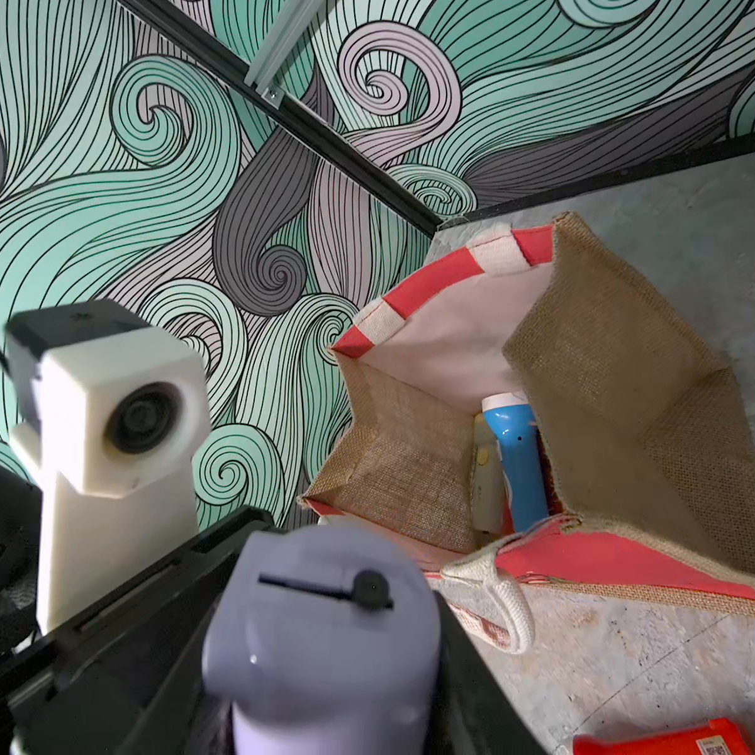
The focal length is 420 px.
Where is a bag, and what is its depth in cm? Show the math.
Pixel: (669, 462)
Endpoints: (306, 492), (741, 403)
Span in pixels = sqrt((741 - 306)^2 + (492 - 403)^2) = 444 px
True span: about 35.7 cm
Distance from the camera = focal length * true span / span in pixels = 420 * 35.7 / 444 = 33.8 cm
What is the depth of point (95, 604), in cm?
11.7
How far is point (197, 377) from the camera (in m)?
0.120
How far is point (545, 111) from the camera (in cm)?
51.0
